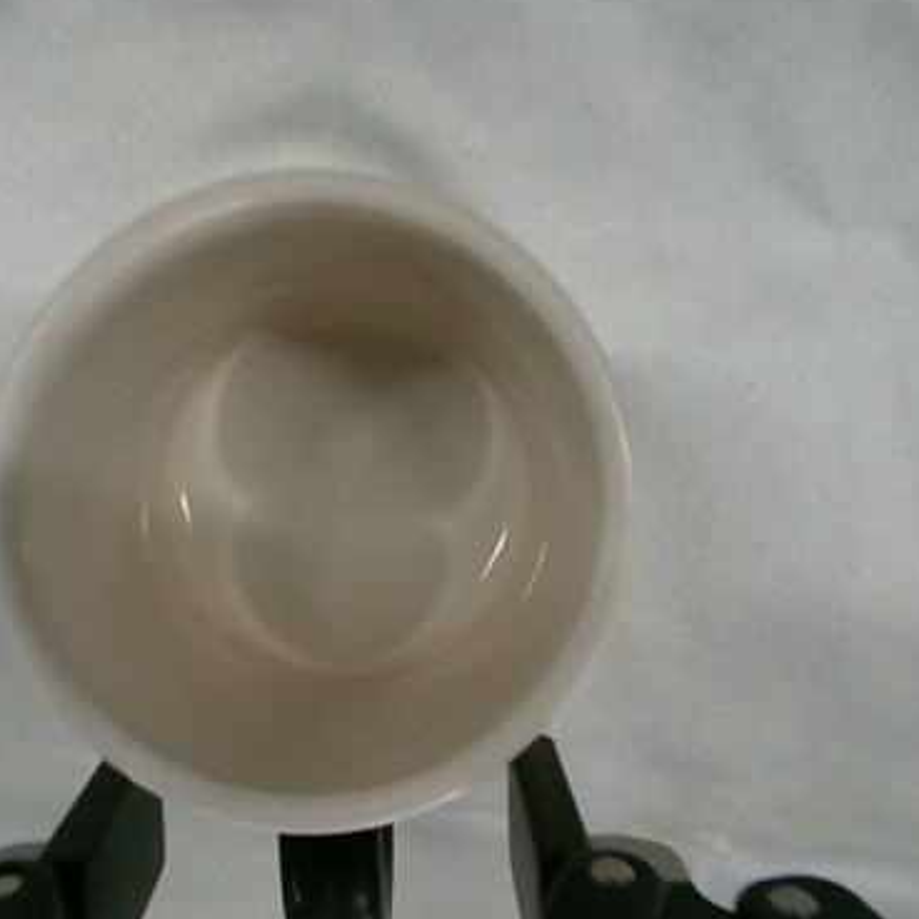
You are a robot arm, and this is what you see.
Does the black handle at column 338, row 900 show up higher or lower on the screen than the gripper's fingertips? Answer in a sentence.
In the photo, the black handle at column 338, row 900 appears lower than the gripper's fingertips.
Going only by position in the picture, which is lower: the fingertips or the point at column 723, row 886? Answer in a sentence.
The point at column 723, row 886 is lower in the picture.
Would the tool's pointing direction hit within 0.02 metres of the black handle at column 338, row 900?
No
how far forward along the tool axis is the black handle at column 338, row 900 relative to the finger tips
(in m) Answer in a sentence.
For the fingertips to be even with the black handle at column 338, row 900, the arm must advance 0.017 metres.
